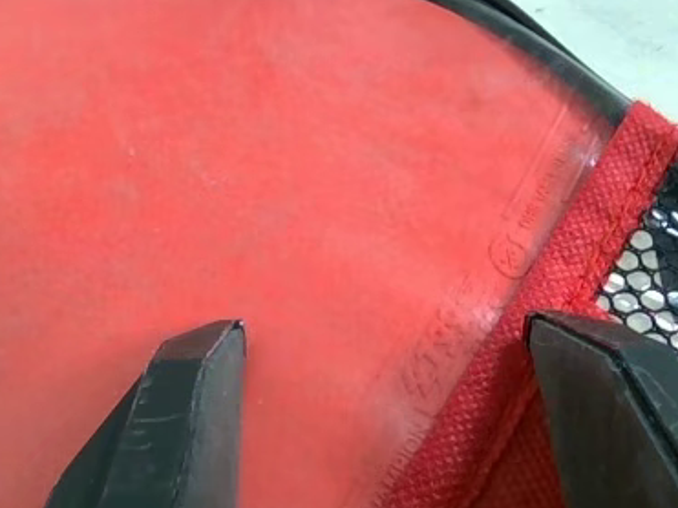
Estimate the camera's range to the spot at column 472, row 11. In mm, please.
166
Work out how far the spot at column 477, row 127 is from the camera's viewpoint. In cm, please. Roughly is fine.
15
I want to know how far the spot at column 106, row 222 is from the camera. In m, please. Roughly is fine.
0.12
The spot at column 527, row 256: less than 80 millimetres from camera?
No
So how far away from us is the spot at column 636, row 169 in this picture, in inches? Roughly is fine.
5
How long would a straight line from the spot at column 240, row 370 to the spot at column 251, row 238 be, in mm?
27
